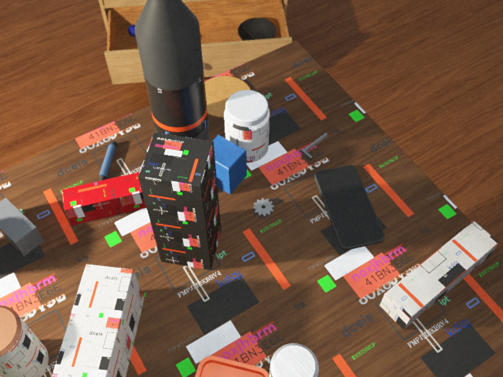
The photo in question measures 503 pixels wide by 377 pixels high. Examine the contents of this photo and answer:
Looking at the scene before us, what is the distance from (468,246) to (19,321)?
0.60 m

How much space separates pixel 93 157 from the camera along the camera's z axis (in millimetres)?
993

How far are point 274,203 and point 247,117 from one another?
0.14 m

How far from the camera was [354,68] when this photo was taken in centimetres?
239.5

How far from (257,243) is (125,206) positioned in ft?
0.68

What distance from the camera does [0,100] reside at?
230.6 centimetres

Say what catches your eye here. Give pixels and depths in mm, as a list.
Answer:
- hex key (312, 145): 998 mm
- block (18, 228): 871 mm

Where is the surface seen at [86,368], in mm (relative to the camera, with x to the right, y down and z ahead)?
(-191, 209, 703)

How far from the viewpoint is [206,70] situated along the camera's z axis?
2106 millimetres

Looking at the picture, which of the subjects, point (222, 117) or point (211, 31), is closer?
point (222, 117)

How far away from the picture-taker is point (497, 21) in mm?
2547

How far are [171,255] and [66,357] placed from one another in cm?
21.0

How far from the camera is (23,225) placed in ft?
2.87

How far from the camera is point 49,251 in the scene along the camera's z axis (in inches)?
35.25

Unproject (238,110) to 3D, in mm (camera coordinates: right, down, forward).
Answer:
(-19, -117, 909)

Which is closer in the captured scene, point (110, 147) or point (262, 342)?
point (262, 342)

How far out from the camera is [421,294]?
81.1cm

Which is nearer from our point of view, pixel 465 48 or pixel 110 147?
pixel 110 147
